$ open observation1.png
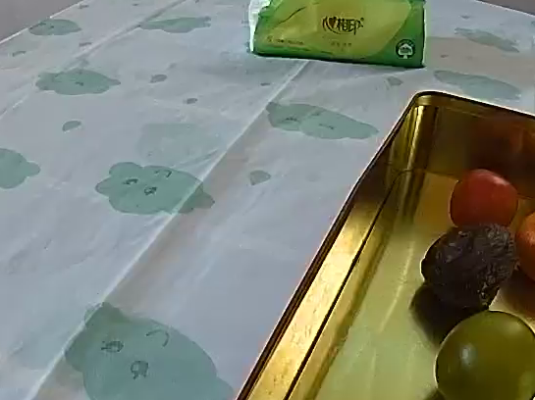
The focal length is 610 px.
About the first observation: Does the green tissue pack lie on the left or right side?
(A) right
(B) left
(A)
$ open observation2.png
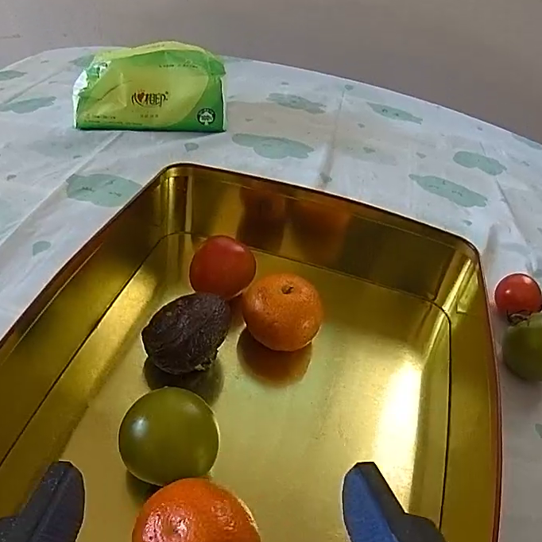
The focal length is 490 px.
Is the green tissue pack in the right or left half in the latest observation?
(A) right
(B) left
(B)
